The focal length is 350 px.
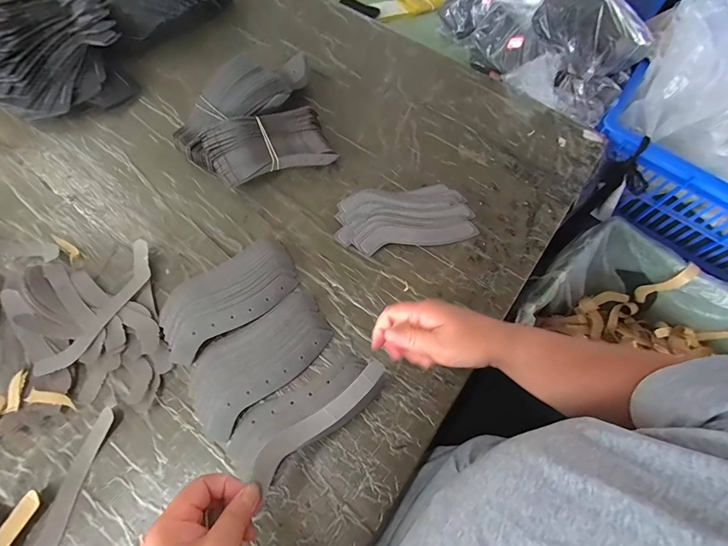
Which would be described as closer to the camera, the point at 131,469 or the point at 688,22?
the point at 131,469

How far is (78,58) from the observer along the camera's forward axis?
0.566 meters

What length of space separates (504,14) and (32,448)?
946 millimetres

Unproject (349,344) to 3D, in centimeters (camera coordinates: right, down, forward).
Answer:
(-1.7, 8.6, 42.4)

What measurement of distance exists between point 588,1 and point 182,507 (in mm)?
831

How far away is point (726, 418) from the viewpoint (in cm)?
21.7

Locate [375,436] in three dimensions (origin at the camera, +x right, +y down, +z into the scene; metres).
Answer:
(0.013, 0.176, 0.379)

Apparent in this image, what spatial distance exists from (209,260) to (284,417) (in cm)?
22.8

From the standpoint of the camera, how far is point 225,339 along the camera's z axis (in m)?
0.420

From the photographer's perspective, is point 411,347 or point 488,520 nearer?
point 488,520

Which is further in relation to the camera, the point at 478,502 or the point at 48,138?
the point at 48,138

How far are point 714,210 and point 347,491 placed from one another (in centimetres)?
67.6

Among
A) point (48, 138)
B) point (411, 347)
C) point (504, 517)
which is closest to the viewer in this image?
point (504, 517)

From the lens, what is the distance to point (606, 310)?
0.747 meters

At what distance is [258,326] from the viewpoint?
424 mm

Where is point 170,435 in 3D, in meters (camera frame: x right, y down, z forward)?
(-0.207, 0.173, 0.375)

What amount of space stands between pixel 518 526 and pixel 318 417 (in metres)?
0.173

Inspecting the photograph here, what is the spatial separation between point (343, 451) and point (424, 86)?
0.600 metres

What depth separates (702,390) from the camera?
248 mm

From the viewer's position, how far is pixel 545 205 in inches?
20.38

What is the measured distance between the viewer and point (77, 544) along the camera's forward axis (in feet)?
1.084

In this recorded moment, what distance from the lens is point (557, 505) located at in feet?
0.717

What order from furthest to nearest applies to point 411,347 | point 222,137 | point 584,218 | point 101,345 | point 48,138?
point 584,218 → point 48,138 → point 222,137 → point 101,345 → point 411,347
